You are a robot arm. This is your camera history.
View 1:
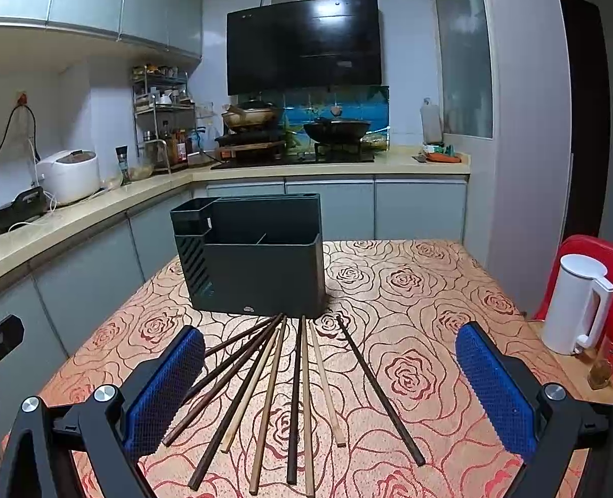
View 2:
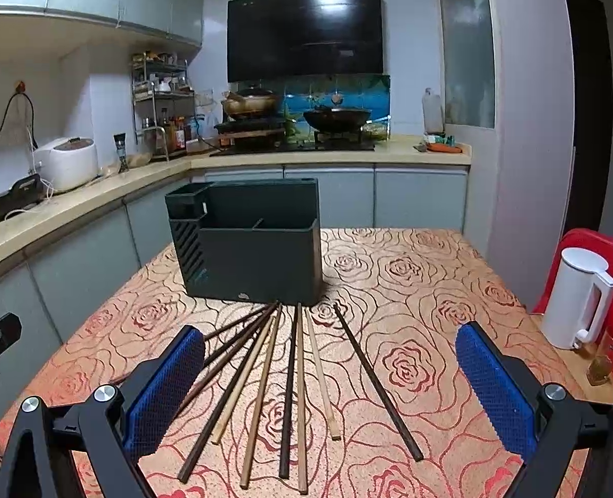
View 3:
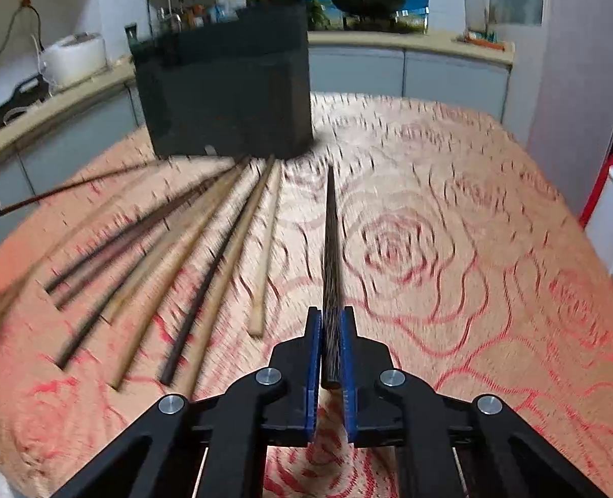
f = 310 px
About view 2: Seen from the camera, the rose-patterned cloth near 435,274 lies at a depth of 48.2 centimeters.
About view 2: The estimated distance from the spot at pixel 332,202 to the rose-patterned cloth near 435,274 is 81.6 centimeters.
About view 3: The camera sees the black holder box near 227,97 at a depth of 29.1 centimeters.
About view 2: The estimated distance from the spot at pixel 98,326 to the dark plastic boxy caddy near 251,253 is 27.3 centimeters.
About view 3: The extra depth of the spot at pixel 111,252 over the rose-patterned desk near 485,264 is 3.7 centimeters.
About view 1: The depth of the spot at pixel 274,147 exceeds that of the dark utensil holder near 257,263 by 101.4 centimeters.
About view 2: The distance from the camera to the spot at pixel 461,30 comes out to 99.0 centimeters.
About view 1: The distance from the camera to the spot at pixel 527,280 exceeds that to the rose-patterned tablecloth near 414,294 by 46.7 centimeters.
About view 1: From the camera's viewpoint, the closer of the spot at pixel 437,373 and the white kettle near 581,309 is the spot at pixel 437,373.
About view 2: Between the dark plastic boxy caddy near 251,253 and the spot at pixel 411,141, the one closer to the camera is the dark plastic boxy caddy near 251,253.
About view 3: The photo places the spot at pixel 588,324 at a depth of 14.0 centimeters.
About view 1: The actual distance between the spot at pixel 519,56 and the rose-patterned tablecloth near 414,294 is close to 86.5 centimeters.
